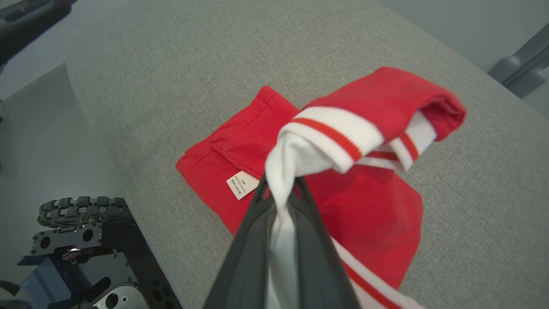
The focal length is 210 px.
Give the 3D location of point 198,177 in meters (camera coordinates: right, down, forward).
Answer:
(-0.075, 0.023, 0.211)

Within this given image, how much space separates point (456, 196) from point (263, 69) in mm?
247

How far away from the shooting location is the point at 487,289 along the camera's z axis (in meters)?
0.171

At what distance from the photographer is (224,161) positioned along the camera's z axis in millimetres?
215

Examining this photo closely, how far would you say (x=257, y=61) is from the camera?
0.269 m

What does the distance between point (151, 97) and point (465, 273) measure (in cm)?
37.3

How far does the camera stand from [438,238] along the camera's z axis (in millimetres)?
187

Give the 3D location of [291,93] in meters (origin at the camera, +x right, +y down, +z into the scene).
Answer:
(0.020, -0.071, 0.248)

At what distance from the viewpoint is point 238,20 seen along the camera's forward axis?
0.297 m

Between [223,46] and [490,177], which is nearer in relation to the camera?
[490,177]

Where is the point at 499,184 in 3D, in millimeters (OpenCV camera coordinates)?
(223, 30, 200)

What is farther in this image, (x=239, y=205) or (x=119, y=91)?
(x=119, y=91)

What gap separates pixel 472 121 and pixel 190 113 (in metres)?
0.316

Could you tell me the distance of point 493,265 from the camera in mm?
176

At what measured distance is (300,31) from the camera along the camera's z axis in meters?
0.283

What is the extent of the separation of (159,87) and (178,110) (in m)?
0.047

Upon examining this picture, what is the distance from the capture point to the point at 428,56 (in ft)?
0.833

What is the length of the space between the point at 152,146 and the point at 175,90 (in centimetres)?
7.4

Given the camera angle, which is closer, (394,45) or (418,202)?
(418,202)

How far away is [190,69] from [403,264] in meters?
0.311

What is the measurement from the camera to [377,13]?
295 mm
